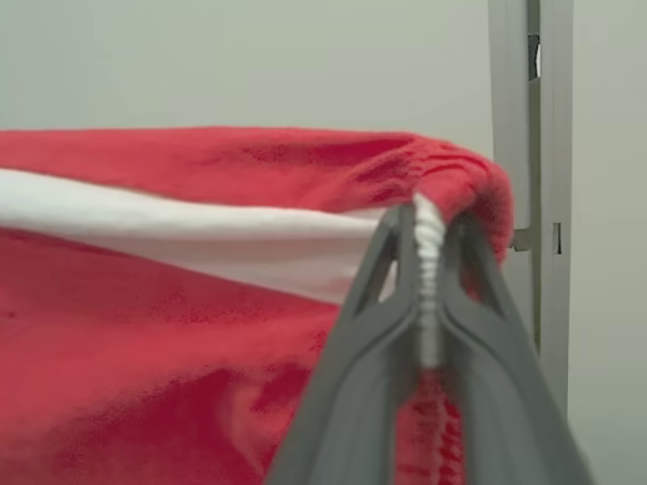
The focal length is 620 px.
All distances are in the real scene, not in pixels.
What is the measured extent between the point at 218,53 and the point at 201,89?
0.055 meters

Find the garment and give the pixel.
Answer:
(43, 349)

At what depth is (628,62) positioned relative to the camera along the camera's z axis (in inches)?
20.81

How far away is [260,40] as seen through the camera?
2.356 ft

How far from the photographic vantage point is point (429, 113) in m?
0.645

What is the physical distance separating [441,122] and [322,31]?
6.67 inches

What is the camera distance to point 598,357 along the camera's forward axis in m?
0.636

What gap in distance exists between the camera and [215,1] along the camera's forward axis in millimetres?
731

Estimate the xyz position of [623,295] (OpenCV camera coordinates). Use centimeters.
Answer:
(30.0, 5.4, 60.0)

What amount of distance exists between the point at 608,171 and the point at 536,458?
57.6 cm

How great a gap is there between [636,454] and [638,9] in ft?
1.498

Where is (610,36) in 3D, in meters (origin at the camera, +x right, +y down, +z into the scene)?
(0.264, -0.189, 0.530)

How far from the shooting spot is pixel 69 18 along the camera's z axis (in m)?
0.849

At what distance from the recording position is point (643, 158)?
549 millimetres

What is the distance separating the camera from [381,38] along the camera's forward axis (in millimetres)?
644
